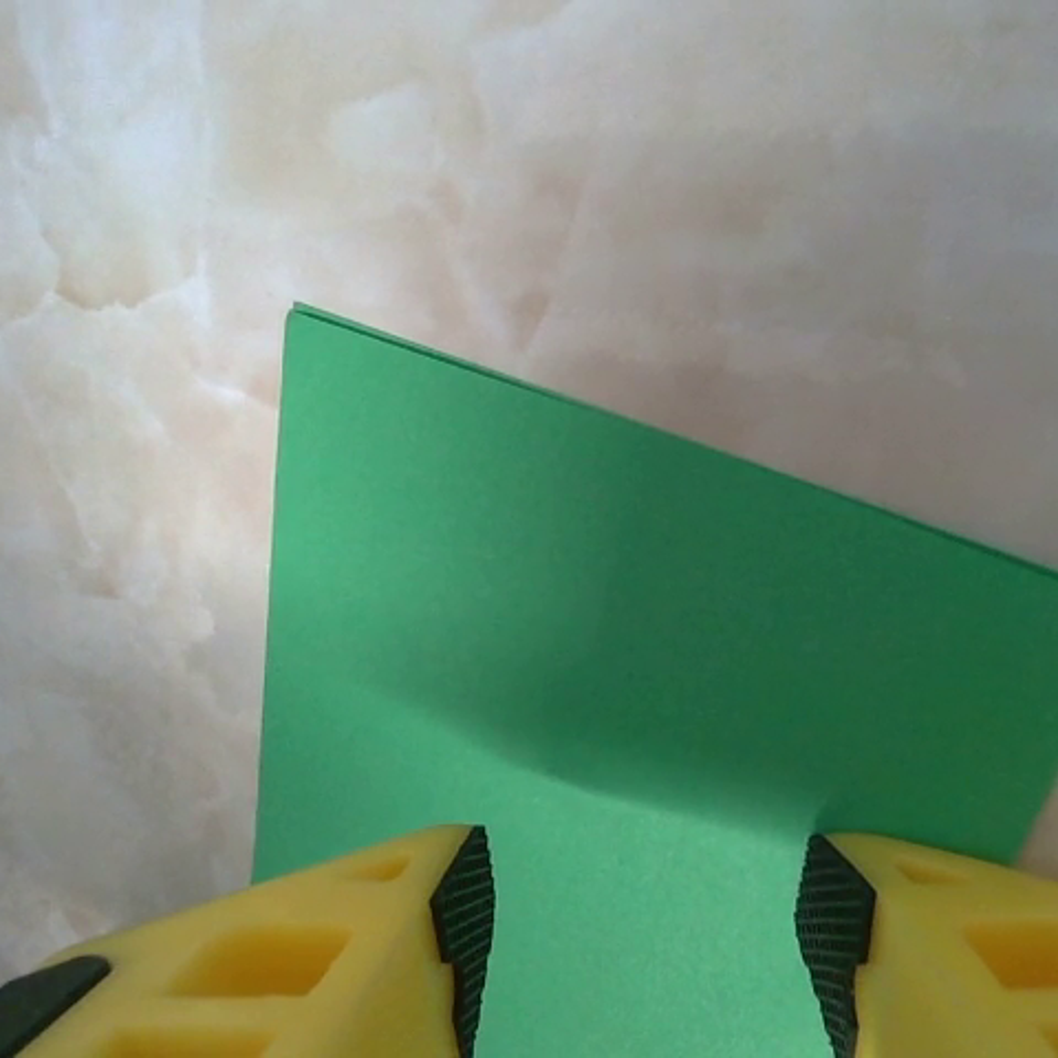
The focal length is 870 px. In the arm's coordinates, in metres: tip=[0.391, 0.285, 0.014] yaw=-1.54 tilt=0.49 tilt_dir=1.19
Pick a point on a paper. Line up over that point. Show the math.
Paper: pixel (673, 616)
Where the gripper would land: (681, 836)
Error right in the image ≈ 0.000 m
Error up in the image ≈ 0.026 m
Image right, in the arm's axes = (cos(yaw), sin(yaw)) = (cos(-1.54), sin(-1.54)) = (0.031, -1.000)
Image up, in the arm's axes = (-sin(yaw), cos(yaw)) = (1.000, 0.031)
Move = error right × image right + error up × image up = 0.000 × (0.031, -1.000) + 0.026 × (1.000, 0.031) = (0.026, 0.001) m
Target = tip + move = (0.391, 0.285) + (0.026, 0.001) = (0.417, 0.286) m
Length of the move = √(0.026² + 0.001²) = 0.026 m
Lined up before the move (within 0.02 m)? 0.026 ≥ 0.02, so no
